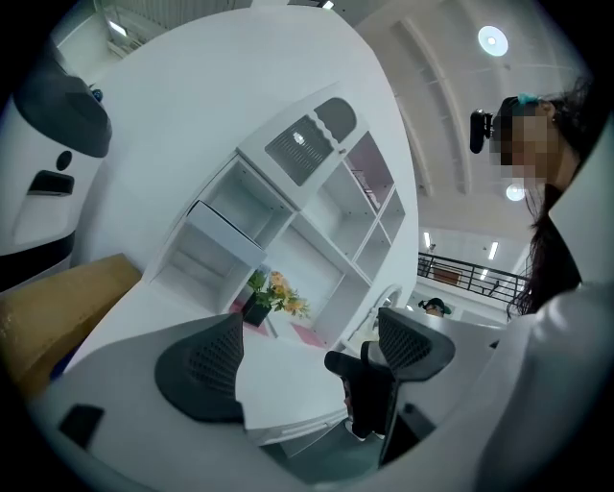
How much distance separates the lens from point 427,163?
370.1 cm

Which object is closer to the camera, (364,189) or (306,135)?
(306,135)

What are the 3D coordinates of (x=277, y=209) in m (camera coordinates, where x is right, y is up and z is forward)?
(-0.136, 0.155, 0.630)

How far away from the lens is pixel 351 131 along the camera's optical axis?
1.971 feet

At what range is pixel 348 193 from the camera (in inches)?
31.09

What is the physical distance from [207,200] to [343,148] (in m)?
0.601

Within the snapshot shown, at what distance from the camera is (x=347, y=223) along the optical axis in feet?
3.117

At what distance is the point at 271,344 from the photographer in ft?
1.887

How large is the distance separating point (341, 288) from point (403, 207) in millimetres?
788

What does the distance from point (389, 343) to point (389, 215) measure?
124.8 cm

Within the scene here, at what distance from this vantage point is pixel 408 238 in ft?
5.422

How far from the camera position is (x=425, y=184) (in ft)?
13.978

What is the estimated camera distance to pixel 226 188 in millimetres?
600

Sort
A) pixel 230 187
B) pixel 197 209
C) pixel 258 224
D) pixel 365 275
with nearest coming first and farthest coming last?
pixel 197 209 → pixel 230 187 → pixel 258 224 → pixel 365 275

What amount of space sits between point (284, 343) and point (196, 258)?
606 millimetres

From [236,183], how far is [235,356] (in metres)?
0.717

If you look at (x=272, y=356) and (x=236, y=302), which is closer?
(x=272, y=356)

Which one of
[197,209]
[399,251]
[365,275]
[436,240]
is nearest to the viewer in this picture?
[197,209]

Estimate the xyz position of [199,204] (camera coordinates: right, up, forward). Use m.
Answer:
(-0.285, 0.106, 0.321)

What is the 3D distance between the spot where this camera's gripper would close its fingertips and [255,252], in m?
0.360

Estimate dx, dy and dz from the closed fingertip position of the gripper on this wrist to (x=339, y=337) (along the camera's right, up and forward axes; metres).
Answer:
(0.194, -0.559, 0.738)

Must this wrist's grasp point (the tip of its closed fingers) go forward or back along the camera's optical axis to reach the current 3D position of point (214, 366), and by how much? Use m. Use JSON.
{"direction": "back", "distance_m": 0.059}

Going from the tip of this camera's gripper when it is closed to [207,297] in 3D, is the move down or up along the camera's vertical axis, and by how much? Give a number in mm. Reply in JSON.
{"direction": "down", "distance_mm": 173}

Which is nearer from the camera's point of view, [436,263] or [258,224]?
[258,224]

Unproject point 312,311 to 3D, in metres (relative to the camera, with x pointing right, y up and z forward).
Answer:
(0.029, -0.491, 1.002)

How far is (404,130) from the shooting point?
1355 millimetres

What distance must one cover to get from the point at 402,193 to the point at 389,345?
70.60 inches
